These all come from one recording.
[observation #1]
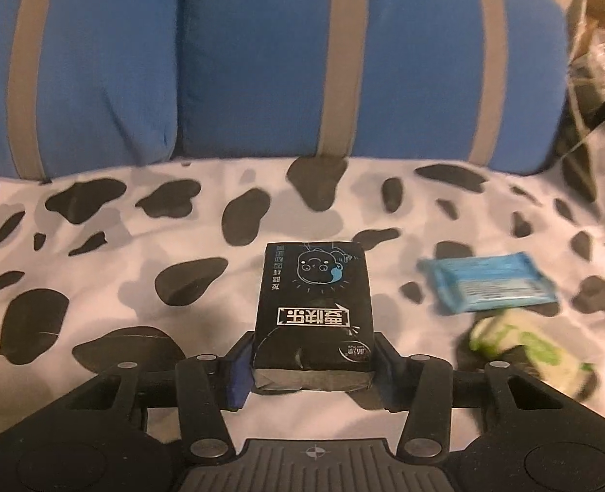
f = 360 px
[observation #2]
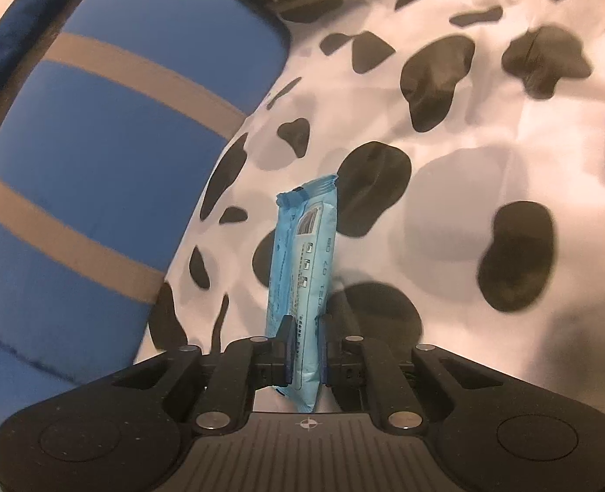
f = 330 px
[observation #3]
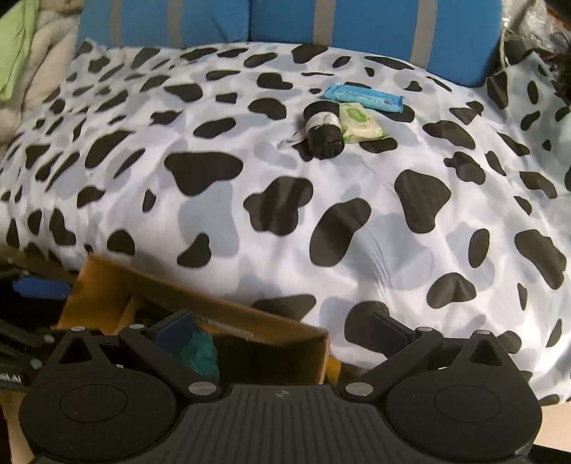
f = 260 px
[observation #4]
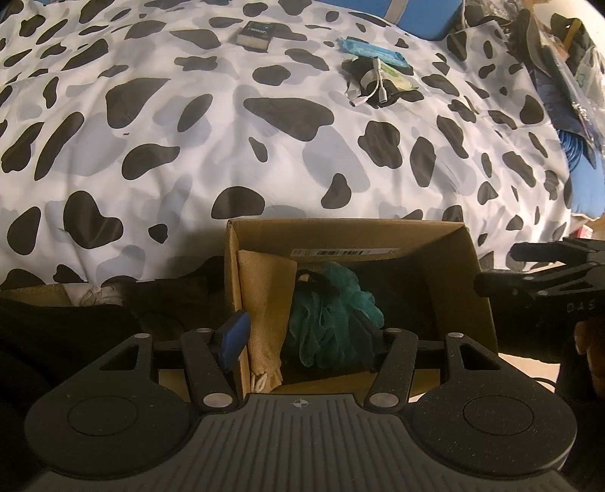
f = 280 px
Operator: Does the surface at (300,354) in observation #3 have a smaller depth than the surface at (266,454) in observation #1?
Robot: no
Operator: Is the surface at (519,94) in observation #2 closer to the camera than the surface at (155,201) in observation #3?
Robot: yes
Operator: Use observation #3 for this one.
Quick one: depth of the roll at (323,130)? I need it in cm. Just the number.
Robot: 28.7
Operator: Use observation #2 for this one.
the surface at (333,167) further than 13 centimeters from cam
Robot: yes
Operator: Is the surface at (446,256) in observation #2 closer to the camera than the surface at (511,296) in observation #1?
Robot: yes
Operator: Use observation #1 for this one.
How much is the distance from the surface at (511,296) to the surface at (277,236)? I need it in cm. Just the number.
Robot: 22.8
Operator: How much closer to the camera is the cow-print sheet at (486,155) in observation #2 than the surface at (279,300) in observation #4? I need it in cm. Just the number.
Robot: 10.0
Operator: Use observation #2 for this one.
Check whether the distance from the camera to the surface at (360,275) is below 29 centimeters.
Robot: yes
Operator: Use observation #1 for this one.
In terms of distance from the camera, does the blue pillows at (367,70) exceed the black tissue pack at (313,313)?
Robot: yes
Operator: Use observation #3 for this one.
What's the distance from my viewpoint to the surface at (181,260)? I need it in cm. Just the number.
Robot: 26.5
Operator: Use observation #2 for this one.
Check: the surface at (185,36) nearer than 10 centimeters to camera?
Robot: no
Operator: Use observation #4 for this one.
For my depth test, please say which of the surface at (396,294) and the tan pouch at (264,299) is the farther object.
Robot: surface at (396,294)
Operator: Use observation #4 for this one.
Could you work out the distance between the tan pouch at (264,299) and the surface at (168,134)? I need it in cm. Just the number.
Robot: 18.8
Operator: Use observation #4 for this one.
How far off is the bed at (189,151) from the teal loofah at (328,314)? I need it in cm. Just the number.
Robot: 21.2
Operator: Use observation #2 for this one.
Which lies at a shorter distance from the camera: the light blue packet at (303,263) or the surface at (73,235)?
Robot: light blue packet at (303,263)
